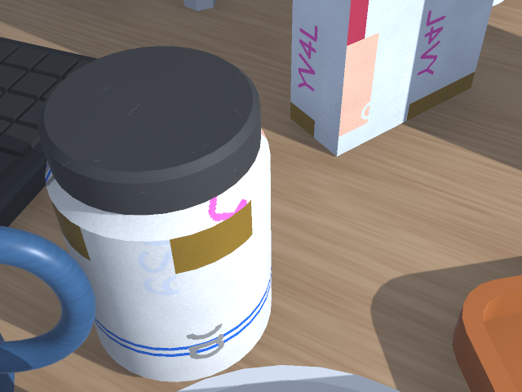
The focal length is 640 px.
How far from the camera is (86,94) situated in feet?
0.576

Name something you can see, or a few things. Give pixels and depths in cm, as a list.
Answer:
- jar [165,206]: 15.9 cm

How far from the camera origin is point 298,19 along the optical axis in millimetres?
279

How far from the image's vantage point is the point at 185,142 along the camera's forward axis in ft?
0.526

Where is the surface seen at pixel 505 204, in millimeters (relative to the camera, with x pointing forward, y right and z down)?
(278, 106, 4)

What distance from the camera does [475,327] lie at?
0.214 m

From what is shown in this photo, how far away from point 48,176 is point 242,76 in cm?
6.2

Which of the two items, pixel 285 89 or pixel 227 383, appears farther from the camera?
pixel 285 89

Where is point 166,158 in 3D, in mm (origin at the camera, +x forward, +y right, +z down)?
(156, -23, -9)

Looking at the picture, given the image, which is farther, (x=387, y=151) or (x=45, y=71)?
(x=45, y=71)

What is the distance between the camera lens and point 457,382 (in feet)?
0.718

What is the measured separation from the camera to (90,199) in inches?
6.34

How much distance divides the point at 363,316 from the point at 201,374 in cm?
6.5

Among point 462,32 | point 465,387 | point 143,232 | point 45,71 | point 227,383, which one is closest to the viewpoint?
point 227,383

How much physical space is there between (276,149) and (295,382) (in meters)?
0.200

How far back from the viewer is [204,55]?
189 millimetres

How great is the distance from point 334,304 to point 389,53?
0.113 metres

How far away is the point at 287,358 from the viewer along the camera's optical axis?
0.743 ft
